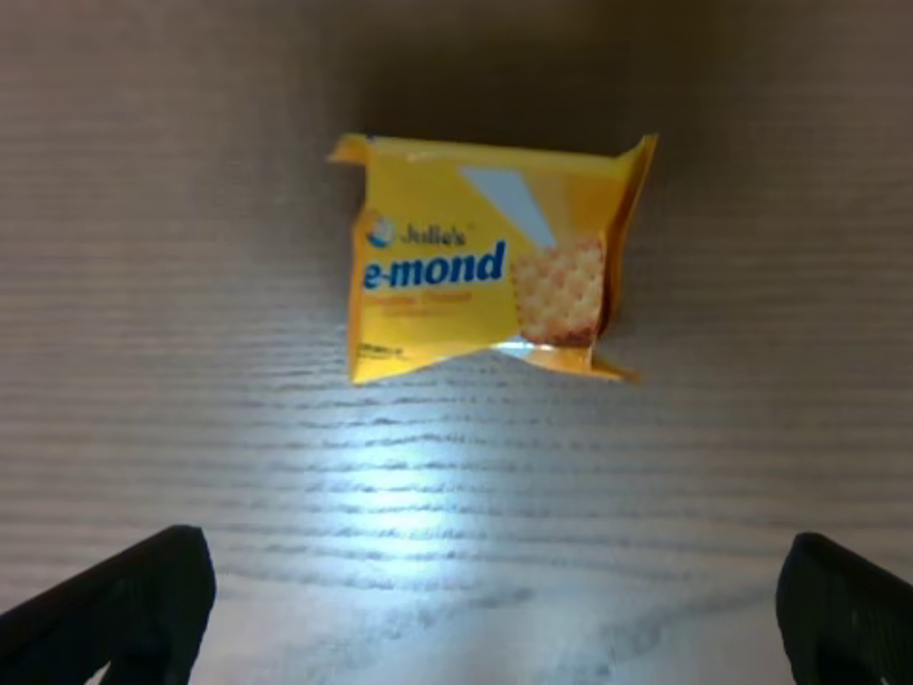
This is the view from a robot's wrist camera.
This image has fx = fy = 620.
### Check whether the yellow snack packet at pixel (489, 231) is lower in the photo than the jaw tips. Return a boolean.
False.

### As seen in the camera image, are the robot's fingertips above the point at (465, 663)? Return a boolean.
True.

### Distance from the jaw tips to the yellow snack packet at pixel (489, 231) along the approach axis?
2.4 inches.

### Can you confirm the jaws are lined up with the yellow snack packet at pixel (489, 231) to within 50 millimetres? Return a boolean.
True

